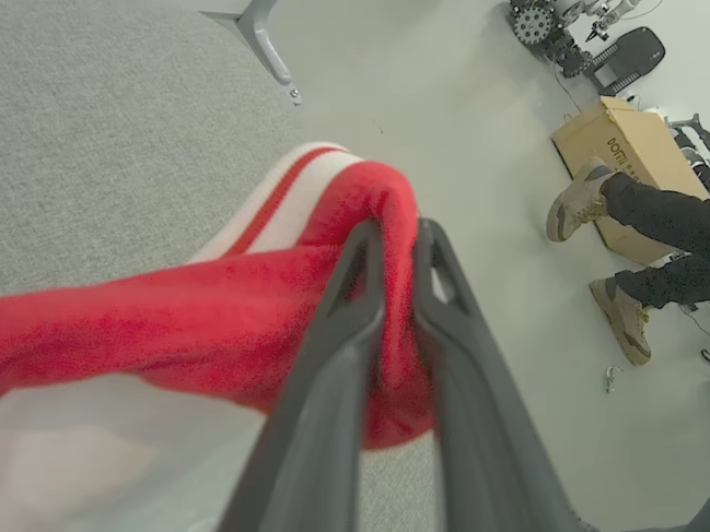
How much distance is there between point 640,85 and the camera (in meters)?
3.35

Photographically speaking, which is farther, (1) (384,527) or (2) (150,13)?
(2) (150,13)

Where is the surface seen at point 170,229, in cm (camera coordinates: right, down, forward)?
(-9.9, -2.0, 29.2)

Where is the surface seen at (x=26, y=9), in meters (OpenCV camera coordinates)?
(-0.195, -0.152, 0.307)

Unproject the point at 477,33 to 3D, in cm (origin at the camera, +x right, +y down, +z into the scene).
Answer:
(57.6, -109.3, 238.6)

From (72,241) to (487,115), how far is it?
75.00 inches

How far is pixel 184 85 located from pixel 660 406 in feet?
5.78

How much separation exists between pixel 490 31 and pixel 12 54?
2.64 m

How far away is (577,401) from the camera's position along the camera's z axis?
134.4cm

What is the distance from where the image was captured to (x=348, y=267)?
0.313ft

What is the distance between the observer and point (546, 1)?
9.006 ft

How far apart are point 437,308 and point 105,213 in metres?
0.23

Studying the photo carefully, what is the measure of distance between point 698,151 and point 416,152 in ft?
8.44

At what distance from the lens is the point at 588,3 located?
2.81 meters

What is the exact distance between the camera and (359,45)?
1589mm

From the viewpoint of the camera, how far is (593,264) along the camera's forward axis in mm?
1859

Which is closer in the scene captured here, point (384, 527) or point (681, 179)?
point (384, 527)

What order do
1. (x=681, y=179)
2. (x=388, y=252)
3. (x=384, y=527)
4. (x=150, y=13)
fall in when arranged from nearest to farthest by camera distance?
(x=388, y=252), (x=384, y=527), (x=150, y=13), (x=681, y=179)

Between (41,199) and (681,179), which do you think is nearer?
(41,199)

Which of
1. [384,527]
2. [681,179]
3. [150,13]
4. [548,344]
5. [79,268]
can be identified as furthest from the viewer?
[681,179]

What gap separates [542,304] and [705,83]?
2712 millimetres

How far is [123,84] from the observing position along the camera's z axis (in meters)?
0.32

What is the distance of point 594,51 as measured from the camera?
315.0 centimetres
